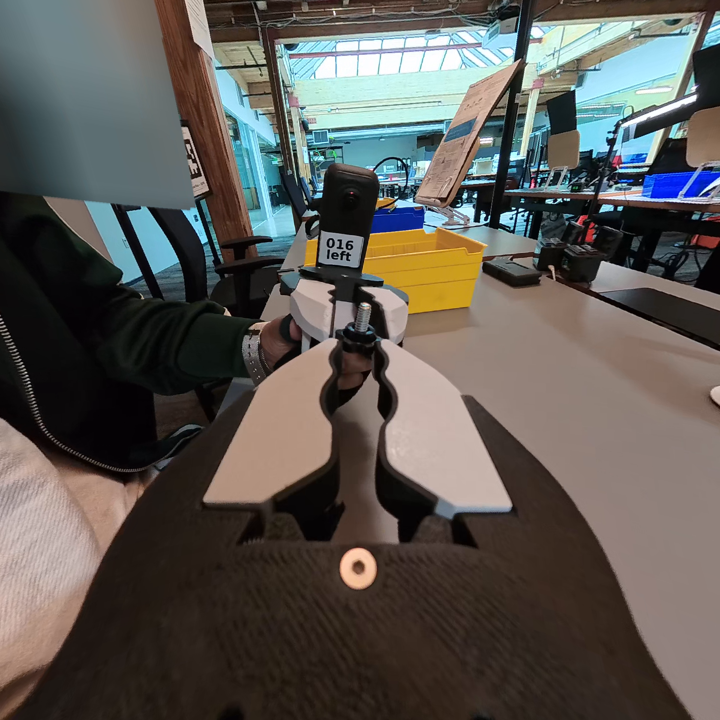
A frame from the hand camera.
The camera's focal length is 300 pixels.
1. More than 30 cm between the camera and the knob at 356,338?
no
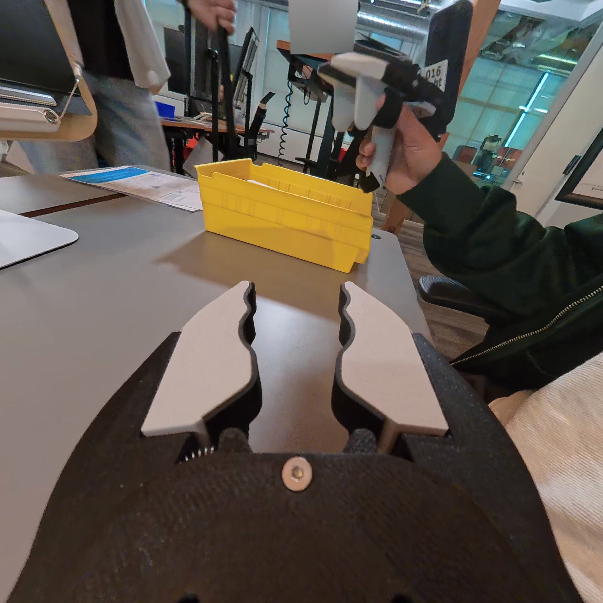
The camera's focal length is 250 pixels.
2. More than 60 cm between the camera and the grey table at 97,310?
no
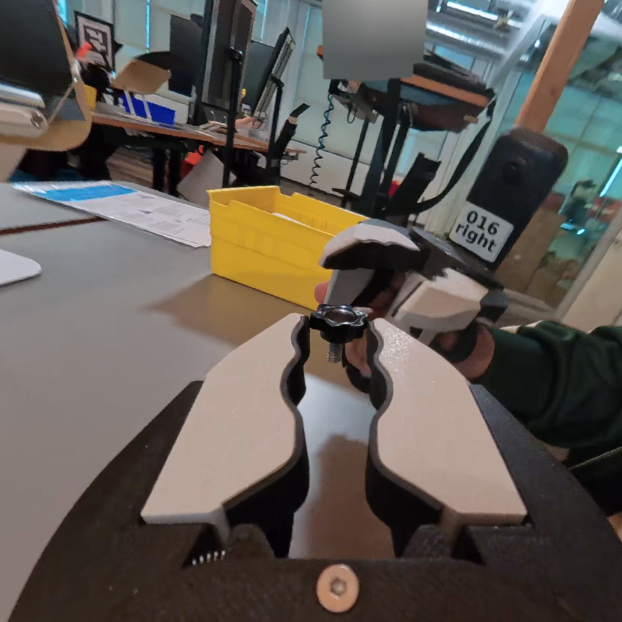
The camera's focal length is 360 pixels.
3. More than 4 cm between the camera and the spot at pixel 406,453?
yes
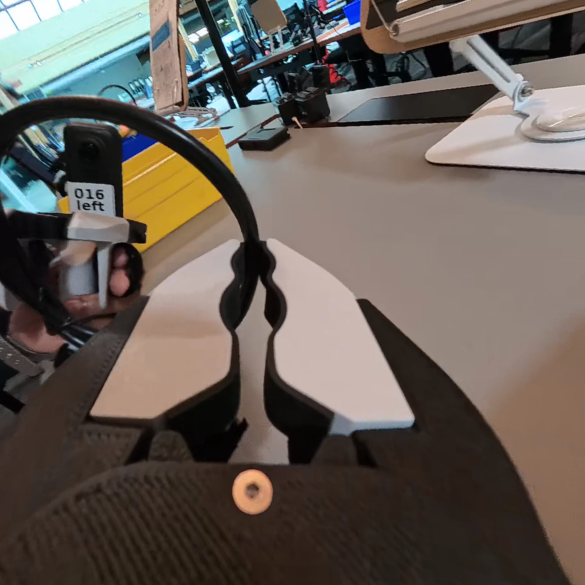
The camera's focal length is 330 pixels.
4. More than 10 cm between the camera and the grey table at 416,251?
yes
